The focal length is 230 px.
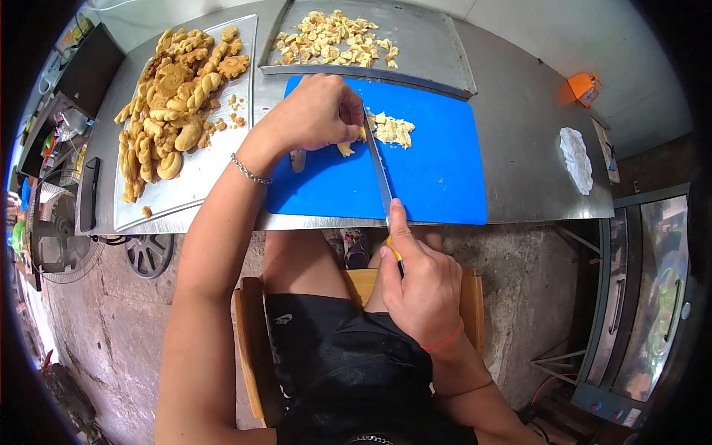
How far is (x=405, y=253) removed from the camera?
23.4 cm

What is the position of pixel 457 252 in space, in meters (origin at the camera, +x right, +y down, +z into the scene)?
(0.567, 0.166, 1.194)

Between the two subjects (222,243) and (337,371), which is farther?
(337,371)

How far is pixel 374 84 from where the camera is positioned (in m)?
0.339

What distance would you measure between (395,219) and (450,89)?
292 mm

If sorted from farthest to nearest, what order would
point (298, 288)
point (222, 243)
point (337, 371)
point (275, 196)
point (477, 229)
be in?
point (477, 229) → point (298, 288) → point (337, 371) → point (275, 196) → point (222, 243)

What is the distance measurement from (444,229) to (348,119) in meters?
0.994

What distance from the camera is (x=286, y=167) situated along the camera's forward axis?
0.989 feet

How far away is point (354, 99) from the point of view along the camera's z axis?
251 millimetres

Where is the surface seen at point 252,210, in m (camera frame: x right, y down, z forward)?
(-0.123, -0.015, 0.250)

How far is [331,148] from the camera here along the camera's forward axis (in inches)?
12.15

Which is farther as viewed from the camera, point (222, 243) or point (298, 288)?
point (298, 288)

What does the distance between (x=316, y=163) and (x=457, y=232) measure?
42.27 inches

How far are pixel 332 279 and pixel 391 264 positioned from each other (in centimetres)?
27.7

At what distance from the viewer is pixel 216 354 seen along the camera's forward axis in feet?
0.628

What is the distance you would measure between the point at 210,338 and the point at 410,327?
8.87 inches

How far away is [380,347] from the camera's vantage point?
387 millimetres

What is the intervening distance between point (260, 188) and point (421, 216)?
0.219 m

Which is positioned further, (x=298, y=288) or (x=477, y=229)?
(x=477, y=229)

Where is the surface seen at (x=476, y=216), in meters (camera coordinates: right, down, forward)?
(0.193, -0.010, 0.333)

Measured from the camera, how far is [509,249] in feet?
4.078

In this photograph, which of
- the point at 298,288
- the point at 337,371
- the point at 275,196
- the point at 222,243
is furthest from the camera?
the point at 298,288

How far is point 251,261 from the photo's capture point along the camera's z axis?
101.3cm
